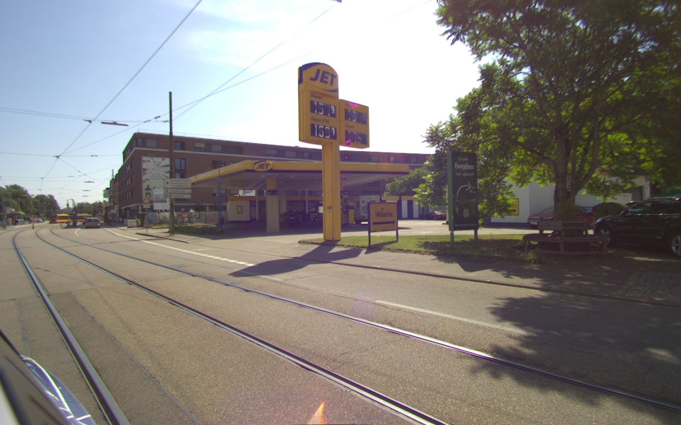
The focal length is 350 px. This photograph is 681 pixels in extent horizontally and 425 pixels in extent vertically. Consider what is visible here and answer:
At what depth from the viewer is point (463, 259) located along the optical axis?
10186 millimetres

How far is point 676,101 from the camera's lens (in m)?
10.3

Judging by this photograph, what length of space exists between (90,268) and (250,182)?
26725mm

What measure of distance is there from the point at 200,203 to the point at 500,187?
2707 inches

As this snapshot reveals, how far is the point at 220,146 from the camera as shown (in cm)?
7615

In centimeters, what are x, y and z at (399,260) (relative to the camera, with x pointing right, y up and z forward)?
(200, -147, 1096)

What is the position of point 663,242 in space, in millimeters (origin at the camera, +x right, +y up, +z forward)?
(9458, -865, 10185)

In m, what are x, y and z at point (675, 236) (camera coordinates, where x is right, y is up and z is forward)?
(9.48, -0.68, 9.86)

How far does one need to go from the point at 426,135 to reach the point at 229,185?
99.1ft

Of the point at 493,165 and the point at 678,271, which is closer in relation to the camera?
the point at 678,271

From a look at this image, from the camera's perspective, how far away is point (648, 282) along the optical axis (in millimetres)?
6834

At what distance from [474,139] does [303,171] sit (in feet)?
55.6

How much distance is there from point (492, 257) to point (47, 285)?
1125cm

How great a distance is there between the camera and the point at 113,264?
11.5 meters

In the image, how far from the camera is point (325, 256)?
41.2ft

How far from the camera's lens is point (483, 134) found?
15674 millimetres

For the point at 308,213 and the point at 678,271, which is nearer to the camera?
the point at 678,271

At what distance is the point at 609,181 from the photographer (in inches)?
566

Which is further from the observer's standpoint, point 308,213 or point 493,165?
point 308,213

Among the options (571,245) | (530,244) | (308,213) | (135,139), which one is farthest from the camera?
(135,139)

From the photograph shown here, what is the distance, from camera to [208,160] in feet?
245

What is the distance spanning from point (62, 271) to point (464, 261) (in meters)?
11.4

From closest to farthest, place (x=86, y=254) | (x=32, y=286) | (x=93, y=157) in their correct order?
(x=32, y=286), (x=86, y=254), (x=93, y=157)
